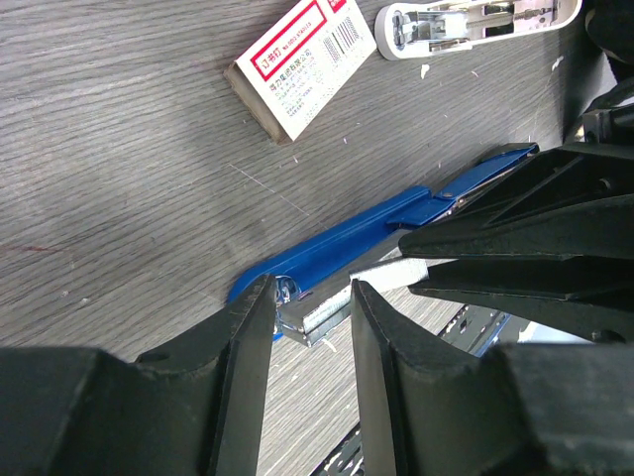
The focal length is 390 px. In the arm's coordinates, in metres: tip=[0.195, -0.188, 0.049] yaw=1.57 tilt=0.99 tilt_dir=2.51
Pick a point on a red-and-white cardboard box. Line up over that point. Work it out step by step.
Red-and-white cardboard box: at (287, 76)
Where the gripper would land: (255, 267)
Offset right in the picture: about 0.003 m
Offset up in the picture: about 0.080 m
Picture right, in the arm's axes = (cos(yaw), sin(yaw)) = (cos(1.57), sin(1.57)) = (0.001, 1.000)
Picture up, in the arm's axes = (-sin(yaw), cos(yaw)) = (-1.000, 0.001)
Move = offset right * picture right + offset up * picture up = 0.003 * (0.001, 1.000) + 0.080 * (-1.000, 0.001) = (-0.080, 0.003) m
Goal = tip + move = (0.195, -0.188) + (-0.080, 0.003) = (0.115, -0.185) m
Length of the move = sqrt((-0.080)^2 + 0.003^2) = 0.080 m
Lined up already (within 0.02 m)? 0.080 >= 0.02, so no
